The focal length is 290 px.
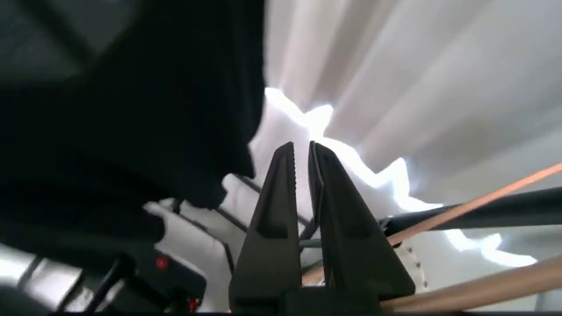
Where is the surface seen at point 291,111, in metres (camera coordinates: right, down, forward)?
(0.052, -0.198, 1.192)

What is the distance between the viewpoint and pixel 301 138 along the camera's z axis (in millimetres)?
1194

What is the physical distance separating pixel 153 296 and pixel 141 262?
9.7 cm

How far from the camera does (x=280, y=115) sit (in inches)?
46.93

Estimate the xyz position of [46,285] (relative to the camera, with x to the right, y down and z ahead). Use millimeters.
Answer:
(-597, 324, 721)

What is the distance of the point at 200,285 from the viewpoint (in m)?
0.79

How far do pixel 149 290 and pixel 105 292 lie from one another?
0.11m

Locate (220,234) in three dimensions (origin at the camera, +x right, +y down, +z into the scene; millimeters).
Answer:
(-209, 273, 1027)

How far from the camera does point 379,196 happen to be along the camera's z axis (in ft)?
3.81

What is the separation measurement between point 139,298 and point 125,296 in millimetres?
38

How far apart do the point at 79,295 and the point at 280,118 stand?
2.860 feet

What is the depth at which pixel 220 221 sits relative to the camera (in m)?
1.05

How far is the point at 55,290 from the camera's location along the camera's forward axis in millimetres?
722

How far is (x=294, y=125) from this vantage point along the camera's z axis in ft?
3.90

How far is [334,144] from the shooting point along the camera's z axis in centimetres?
121.0

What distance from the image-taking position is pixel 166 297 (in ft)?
2.55
